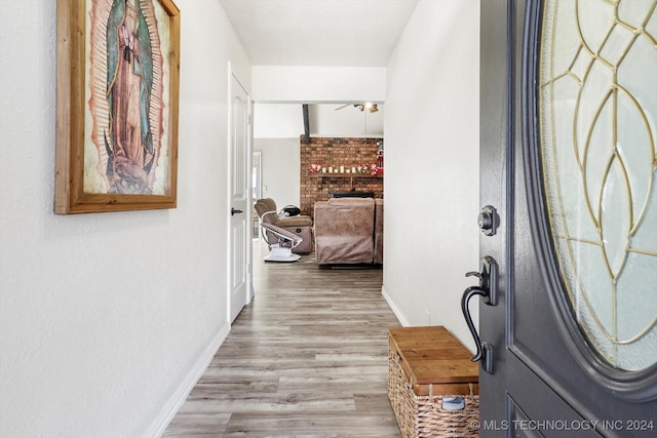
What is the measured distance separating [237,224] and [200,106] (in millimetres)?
1235

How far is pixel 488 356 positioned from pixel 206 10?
243cm

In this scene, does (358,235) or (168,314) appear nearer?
(168,314)

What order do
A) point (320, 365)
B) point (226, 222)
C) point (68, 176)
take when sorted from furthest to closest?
point (226, 222)
point (320, 365)
point (68, 176)

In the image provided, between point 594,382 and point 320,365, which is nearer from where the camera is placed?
point 594,382

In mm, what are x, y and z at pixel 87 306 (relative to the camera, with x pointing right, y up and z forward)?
(-719, -261, 1103)

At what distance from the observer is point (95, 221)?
1146mm

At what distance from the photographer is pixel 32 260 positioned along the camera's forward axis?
884mm

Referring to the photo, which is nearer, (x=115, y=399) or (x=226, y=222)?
(x=115, y=399)

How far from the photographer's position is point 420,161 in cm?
248

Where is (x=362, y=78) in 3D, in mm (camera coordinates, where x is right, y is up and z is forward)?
(363, 1484, 3895)

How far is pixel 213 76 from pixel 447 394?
2.25 meters

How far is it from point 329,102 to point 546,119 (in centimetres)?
355

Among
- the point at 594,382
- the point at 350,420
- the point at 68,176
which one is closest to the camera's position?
the point at 594,382

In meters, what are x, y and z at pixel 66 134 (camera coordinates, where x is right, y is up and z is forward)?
(-0.67, 0.22, 0.95)

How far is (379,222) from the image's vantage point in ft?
17.0

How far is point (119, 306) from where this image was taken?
1281 mm

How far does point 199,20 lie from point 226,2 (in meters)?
0.55

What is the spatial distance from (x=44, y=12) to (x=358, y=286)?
3.69 metres

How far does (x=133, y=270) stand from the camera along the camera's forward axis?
1.38m

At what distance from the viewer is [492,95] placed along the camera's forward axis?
745mm

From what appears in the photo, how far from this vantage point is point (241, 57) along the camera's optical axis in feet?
10.9

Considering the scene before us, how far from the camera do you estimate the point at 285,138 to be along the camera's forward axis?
394 inches
